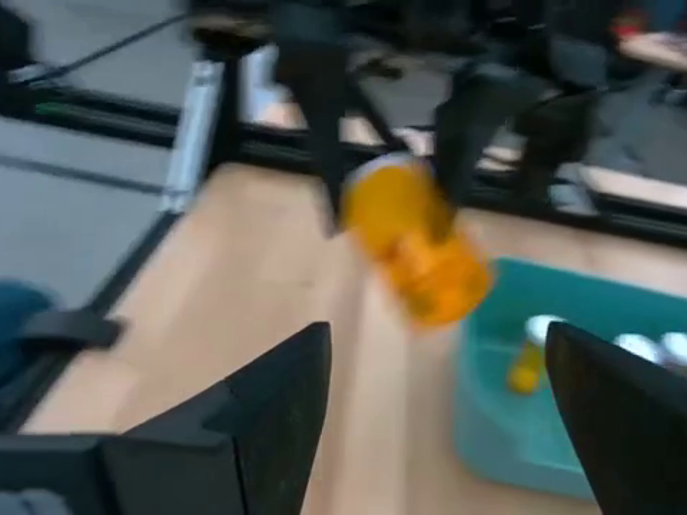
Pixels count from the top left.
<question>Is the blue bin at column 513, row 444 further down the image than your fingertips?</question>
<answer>Yes.</answer>
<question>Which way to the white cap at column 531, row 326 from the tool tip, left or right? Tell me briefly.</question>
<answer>Should be right.</answer>
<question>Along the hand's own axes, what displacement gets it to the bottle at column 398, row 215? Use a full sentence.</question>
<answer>Go 0.8 cm to the left, 0.8 cm up and 8.3 cm forward.</answer>
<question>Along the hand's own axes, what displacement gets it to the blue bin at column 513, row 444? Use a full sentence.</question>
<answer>It's 5.2 cm to the right, 12.0 cm down and 9.7 cm forward.</answer>
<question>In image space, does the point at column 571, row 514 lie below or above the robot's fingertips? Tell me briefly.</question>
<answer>In the camera image, the point at column 571, row 514 is below the robot's fingertips.</answer>
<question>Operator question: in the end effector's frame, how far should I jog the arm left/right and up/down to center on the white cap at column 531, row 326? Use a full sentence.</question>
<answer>The gripper should go 8.4 cm to the right and 9.8 cm down.</answer>
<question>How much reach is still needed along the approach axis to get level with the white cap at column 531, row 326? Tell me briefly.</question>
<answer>18.4 cm more.</answer>
